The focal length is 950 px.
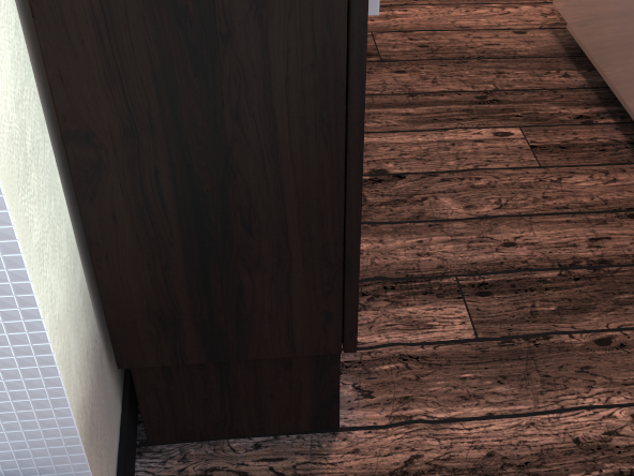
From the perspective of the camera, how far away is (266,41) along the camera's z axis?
1.11 m

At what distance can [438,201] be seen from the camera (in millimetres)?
2201

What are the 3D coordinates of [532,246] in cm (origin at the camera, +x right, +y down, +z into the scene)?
(47, 2, 205)

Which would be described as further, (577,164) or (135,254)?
(577,164)

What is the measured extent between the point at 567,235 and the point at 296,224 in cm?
99

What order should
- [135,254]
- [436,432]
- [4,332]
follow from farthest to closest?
[436,432] → [135,254] → [4,332]

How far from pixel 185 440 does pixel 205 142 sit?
620 mm

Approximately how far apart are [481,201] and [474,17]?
3.58 ft

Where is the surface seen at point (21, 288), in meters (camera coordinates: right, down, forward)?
(-0.30, 0.05, 1.00)

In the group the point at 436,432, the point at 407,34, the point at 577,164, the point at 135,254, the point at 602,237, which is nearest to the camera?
the point at 135,254

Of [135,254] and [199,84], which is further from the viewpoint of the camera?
[135,254]

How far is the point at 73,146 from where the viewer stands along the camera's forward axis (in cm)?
118

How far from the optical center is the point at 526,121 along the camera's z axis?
2517 millimetres

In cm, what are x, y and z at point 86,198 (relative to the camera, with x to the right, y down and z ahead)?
(-29, -5, 123)

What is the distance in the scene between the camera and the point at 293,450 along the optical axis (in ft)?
5.20

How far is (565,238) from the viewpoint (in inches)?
81.7

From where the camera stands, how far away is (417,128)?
97.8 inches

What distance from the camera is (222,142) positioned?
3.91 feet

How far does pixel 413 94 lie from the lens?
2639 mm

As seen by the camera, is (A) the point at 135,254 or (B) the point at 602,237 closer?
(A) the point at 135,254

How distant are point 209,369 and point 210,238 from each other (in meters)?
0.28

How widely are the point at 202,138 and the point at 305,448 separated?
2.08ft

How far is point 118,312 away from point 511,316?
0.83m
